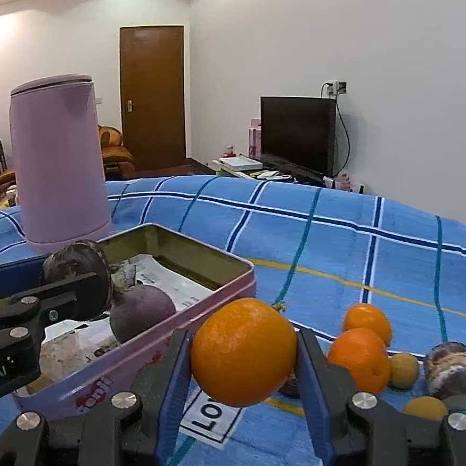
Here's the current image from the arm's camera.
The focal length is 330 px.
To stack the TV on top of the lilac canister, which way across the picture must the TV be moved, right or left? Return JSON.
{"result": "left"}

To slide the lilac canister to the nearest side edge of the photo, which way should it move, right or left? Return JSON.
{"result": "left"}

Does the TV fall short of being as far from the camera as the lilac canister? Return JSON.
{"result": "no"}

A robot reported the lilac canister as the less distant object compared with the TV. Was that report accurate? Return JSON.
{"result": "yes"}

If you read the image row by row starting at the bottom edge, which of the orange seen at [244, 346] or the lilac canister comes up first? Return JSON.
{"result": "the orange"}

